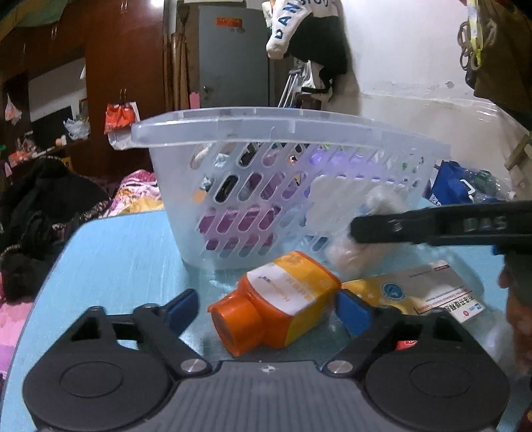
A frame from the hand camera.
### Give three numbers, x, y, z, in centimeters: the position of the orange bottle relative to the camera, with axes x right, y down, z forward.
(1.0, 3.6, 14.1)

